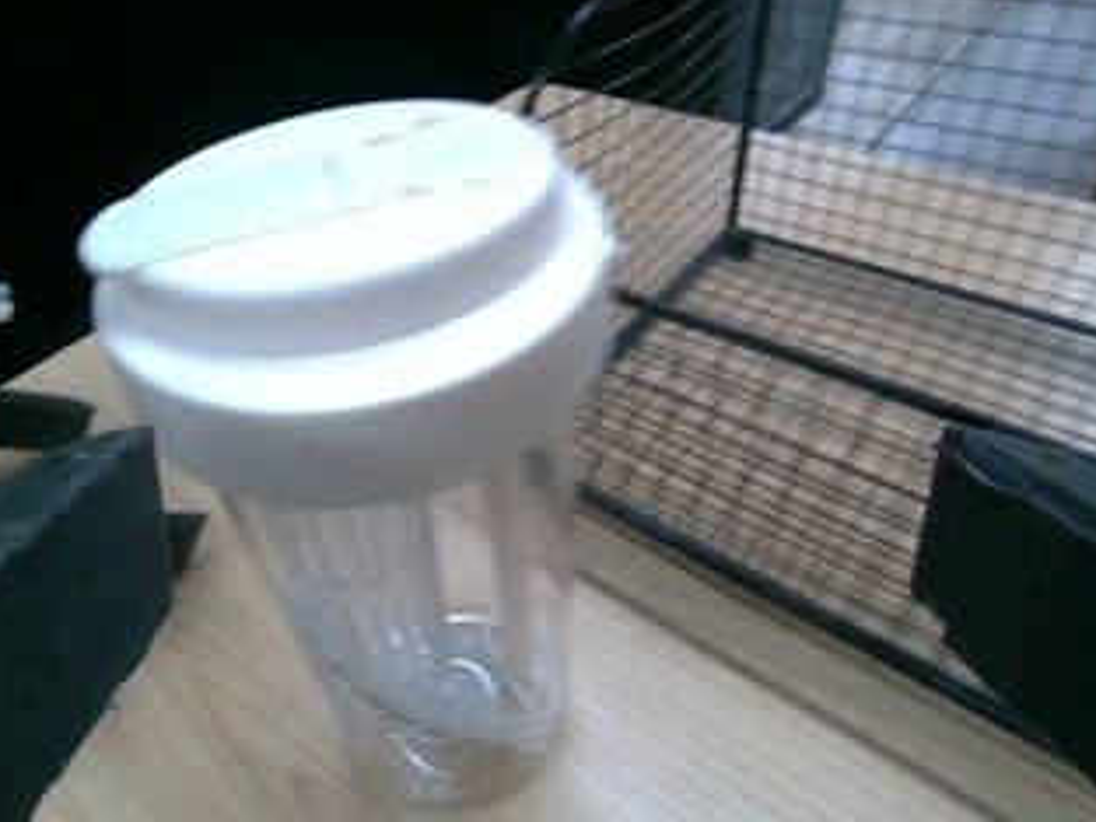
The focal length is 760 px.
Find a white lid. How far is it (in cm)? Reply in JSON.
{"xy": [348, 271], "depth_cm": 10.3}
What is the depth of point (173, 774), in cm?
23.0
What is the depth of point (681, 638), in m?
0.247
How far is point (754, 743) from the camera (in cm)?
22.1
